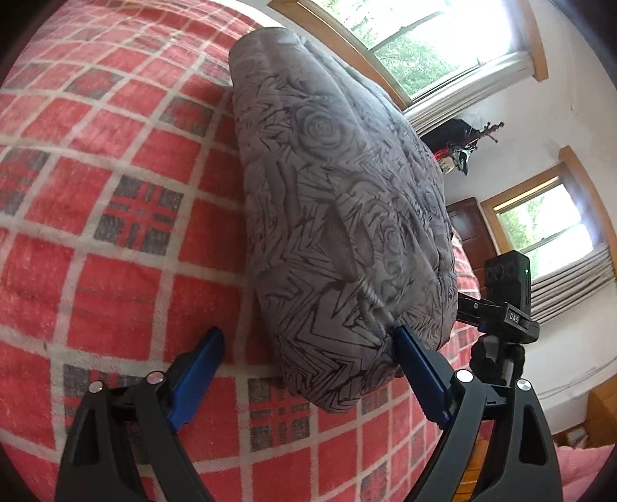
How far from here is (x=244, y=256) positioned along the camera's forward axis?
0.11 m

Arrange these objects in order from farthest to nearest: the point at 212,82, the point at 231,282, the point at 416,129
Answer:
the point at 416,129 → the point at 212,82 → the point at 231,282

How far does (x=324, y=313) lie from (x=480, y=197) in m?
2.96

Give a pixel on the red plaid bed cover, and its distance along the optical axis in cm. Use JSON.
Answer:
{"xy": [108, 216], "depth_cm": 6.6}

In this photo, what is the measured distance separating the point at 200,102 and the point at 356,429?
0.23 m

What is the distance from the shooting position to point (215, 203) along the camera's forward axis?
10.7 cm

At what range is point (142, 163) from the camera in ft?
0.27

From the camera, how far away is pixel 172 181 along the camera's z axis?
0.303 feet

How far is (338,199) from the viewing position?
9.0 centimetres

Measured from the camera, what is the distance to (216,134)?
4.78 inches

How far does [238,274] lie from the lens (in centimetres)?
10.3

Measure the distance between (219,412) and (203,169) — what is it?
112 mm

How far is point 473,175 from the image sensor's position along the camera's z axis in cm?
208.2

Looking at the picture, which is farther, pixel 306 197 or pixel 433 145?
pixel 433 145

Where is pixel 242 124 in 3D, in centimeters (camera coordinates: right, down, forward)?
(-3.3, -7.2, 10.5)

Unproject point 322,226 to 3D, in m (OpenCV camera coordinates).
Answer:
(0.006, -0.014, 0.087)

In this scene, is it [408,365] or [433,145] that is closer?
[408,365]

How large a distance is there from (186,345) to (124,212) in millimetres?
57

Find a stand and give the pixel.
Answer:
(505,293)
